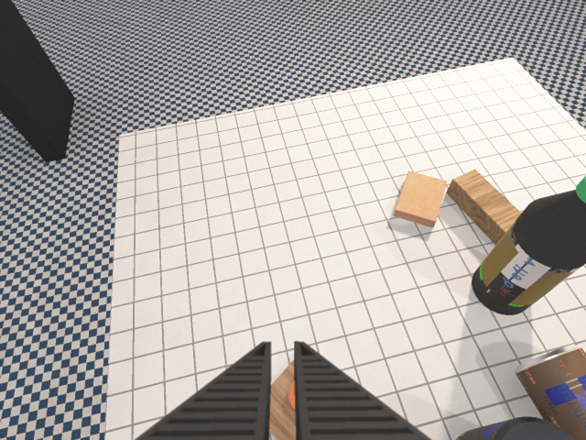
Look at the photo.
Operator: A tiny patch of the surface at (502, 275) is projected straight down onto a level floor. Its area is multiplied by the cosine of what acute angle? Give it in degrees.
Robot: about 90°
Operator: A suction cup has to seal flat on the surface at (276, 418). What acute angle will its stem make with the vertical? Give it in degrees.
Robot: about 0°
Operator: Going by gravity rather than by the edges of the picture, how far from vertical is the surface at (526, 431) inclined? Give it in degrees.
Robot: about 90°
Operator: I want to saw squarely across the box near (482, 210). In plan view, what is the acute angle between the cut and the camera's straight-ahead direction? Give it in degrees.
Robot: about 64°
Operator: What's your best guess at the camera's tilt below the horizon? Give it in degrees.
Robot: about 56°
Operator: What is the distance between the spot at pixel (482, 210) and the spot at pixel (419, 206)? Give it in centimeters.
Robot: about 8 cm
